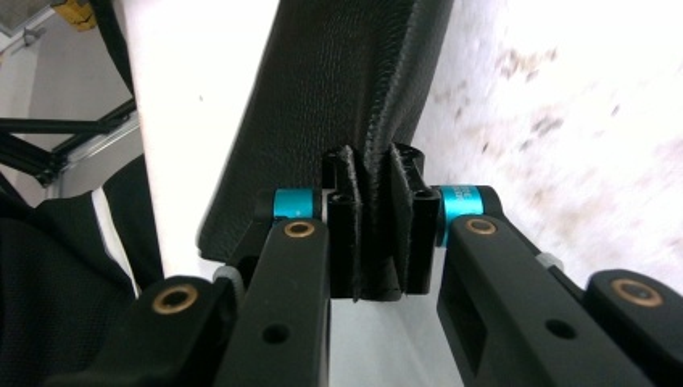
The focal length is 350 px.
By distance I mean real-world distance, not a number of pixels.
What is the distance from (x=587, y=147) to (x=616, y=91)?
0.93 inches

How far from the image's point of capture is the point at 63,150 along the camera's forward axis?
4.501ft

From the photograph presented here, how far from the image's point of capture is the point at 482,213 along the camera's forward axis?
8.4cm

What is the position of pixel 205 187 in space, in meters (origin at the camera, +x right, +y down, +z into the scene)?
(-0.065, -0.002, 0.168)

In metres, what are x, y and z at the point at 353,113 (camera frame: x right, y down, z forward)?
(0.004, -0.025, 0.109)

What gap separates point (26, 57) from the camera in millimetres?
2043

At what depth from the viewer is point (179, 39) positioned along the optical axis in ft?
0.768

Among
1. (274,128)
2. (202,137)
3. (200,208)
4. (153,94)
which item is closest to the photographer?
(274,128)

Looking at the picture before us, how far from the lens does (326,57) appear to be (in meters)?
0.122

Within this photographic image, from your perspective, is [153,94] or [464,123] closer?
[464,123]

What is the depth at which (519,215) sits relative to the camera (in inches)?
4.39

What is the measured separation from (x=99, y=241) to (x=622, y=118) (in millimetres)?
337

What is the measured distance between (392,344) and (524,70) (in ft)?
0.363

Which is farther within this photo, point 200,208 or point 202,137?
point 202,137

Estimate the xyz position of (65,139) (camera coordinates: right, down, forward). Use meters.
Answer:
(-1.115, -0.216, 1.404)

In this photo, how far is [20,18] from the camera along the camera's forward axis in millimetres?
2153

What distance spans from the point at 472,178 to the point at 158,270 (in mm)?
238

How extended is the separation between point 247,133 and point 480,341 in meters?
0.105

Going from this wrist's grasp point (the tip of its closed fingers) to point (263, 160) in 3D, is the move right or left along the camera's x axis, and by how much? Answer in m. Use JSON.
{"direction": "left", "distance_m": 0.037}

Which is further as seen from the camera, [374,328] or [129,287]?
[129,287]

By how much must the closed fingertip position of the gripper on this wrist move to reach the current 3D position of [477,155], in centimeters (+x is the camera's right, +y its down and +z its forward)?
(4.0, -2.0, 1.3)

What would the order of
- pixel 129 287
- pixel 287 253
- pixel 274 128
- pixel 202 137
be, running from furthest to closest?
pixel 129 287 > pixel 202 137 > pixel 274 128 > pixel 287 253

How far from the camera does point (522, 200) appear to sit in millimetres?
113

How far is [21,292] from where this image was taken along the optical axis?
23.4 cm

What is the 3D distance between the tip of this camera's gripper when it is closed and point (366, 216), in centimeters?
1.5

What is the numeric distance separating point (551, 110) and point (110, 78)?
6.229ft

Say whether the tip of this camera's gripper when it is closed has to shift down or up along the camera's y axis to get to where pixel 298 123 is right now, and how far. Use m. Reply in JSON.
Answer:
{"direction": "up", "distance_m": 0.031}
